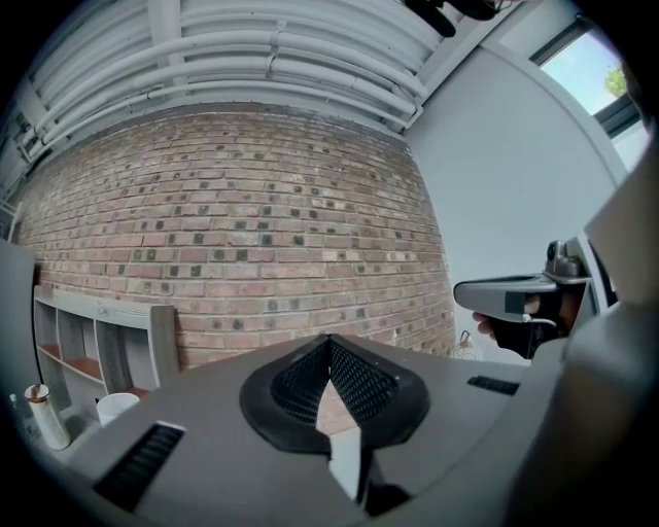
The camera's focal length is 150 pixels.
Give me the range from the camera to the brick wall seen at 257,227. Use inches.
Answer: 21.1 in
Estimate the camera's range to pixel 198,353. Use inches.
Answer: 14.8 in
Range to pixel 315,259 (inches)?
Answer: 23.0 in
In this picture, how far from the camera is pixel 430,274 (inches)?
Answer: 31.2 in
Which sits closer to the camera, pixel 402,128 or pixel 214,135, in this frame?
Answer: pixel 214,135
